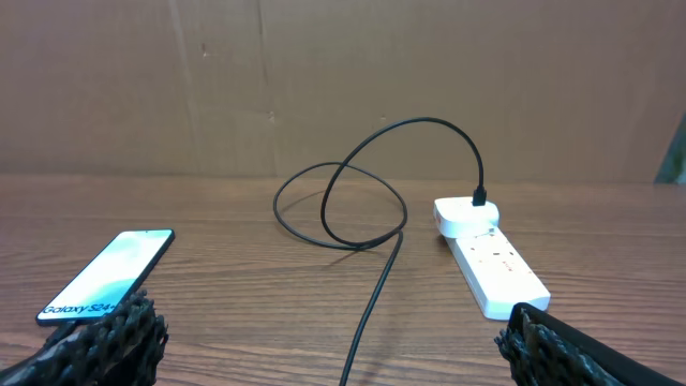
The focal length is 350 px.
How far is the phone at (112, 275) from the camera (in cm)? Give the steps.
Physical span ≈ 15.3 cm
Edge pixels: (67, 321), (159, 229)
Apparent span = sqrt((159 - 67)^2 + (321 - 229)^2) = 130 px
Depth = focal length * physical span / apparent span = 350 * 15.3 / 130 = 41.2 cm
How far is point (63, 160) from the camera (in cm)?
68.9
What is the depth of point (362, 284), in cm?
37.9
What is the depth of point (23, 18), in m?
0.577
